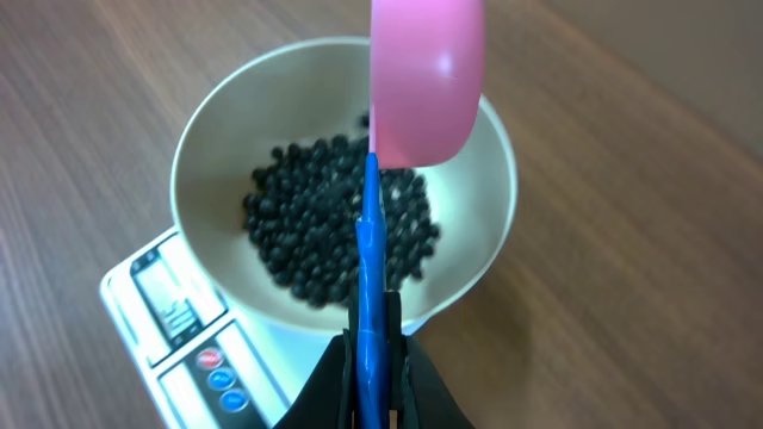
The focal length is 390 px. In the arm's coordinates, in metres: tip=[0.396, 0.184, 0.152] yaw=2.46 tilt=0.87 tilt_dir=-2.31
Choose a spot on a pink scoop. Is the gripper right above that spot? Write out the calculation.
Pink scoop: pixel (427, 31)
Where the gripper would land: (376, 355)
Error right in the image: about 0.012 m
Error up in the image: about 0.086 m
Image right, in the arm's axes = (cos(yaw), sin(yaw)) = (cos(2.46), sin(2.46)) = (-0.777, 0.630)
Image up, in the arm's axes = (-sin(yaw), cos(yaw)) = (-0.630, -0.777)
Move = error right * image right + error up * image up = 0.012 * (-0.777, 0.630) + 0.086 * (-0.630, -0.777) = (-0.064, -0.059) m
Target = tip + move = (0.396, 0.184) + (-0.064, -0.059) = (0.332, 0.125) m
Distance to move = sqrt((-0.064)^2 + (-0.059)^2) = 0.087 m
Lined up (within 0.02 m)? 0.087 >= 0.02, so no
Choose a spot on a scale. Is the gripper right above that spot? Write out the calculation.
Scale: pixel (223, 364)
Where the gripper would land: (376, 355)
Error right in the image: about -0.081 m
Error up in the image: about 0.006 m (measured parallel to the ground, though from here the point appears below the landing spot)
Image right, in the arm's axes = (cos(yaw), sin(yaw)) = (cos(2.46), sin(2.46)) = (-0.777, 0.630)
Image up, in the arm's axes = (-sin(yaw), cos(yaw)) = (-0.630, -0.777)
Move = error right * image right + error up * image up = -0.081 * (-0.777, 0.630) + 0.006 * (-0.630, -0.777) = (0.059, -0.056) m
Target = tip + move = (0.396, 0.184) + (0.059, -0.056) = (0.455, 0.128) m
Distance to move = sqrt(0.059^2 + (-0.056)^2) = 0.081 m
Lined up (within 0.02 m)? 0.081 >= 0.02, so no
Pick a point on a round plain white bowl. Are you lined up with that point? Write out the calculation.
Round plain white bowl: pixel (292, 99)
Where the gripper would land: (376, 355)
Error right in the image: about -0.048 m
Error up in the image: about 0.158 m
Image right, in the arm's axes = (cos(yaw), sin(yaw)) = (cos(2.46), sin(2.46)) = (-0.777, 0.630)
Image up, in the arm's axes = (-sin(yaw), cos(yaw)) = (-0.630, -0.777)
Move = error right * image right + error up * image up = -0.048 * (-0.777, 0.630) + 0.158 * (-0.630, -0.777) = (-0.062, -0.153) m
Target = tip + move = (0.396, 0.184) + (-0.062, -0.153) = (0.334, 0.031) m
Distance to move = sqrt((-0.062)^2 + (-0.153)^2) = 0.165 m
Lined up (within 0.02 m)? 0.165 >= 0.02, so no
